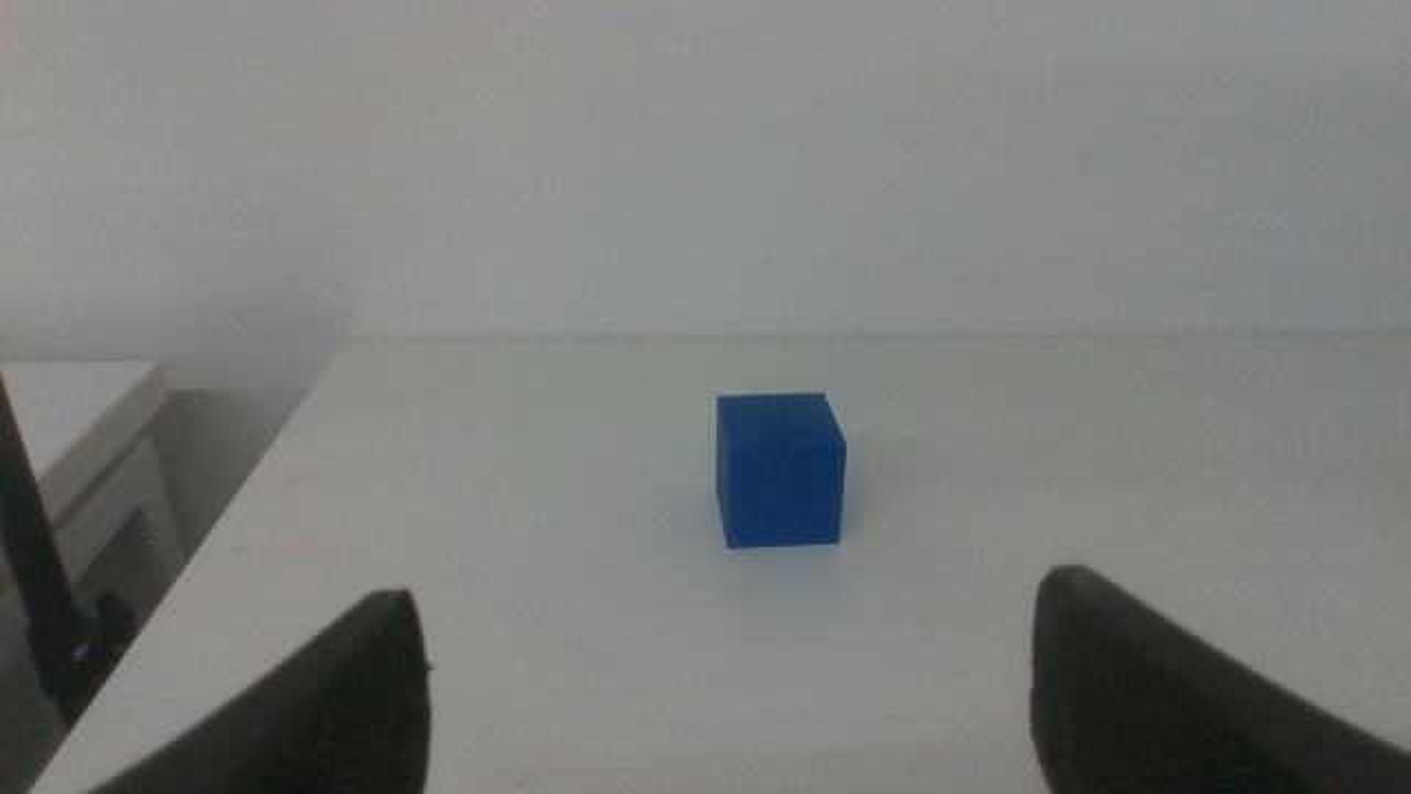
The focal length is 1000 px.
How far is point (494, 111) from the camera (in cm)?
58.6
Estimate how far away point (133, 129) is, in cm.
59.0
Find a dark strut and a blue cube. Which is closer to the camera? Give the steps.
Dark strut: at (49, 563), depth: about 46.3 cm
Blue cube: at (779, 470), depth: about 41.6 cm
Depths: 41.6 < 46.3
Answer: blue cube
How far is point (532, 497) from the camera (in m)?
0.477
